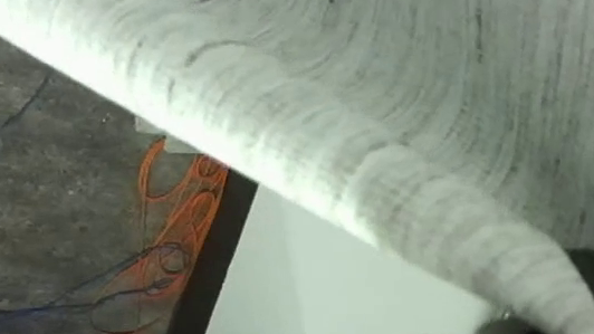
depth order the spot at (x=571, y=308) vs the spot at (x=590, y=237) - farther - The spot at (x=590, y=237)
depth to the spot at (x=544, y=259) - 13.6 cm
estimated depth of the spot at (x=537, y=325) - 12.6 cm
range the spot at (x=544, y=259) to the spot at (x=590, y=237) - 4.3 cm
the spot at (x=537, y=325) distance from the spot at (x=571, y=308) - 0.7 cm
